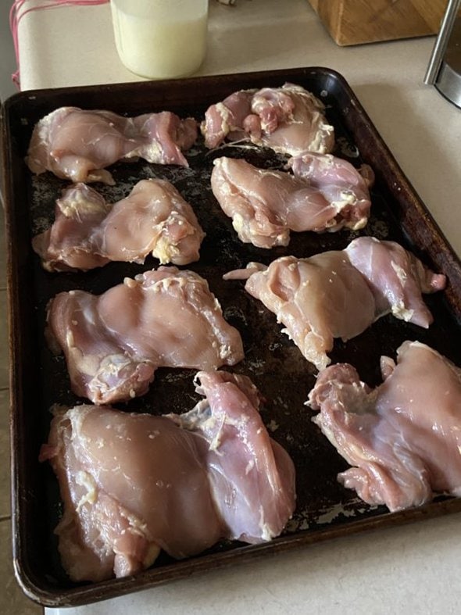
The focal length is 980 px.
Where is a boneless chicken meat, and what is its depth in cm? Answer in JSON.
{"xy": [166, 479], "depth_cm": 62.6}
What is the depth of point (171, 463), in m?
0.635
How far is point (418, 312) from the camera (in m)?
0.744
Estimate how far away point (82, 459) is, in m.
0.633
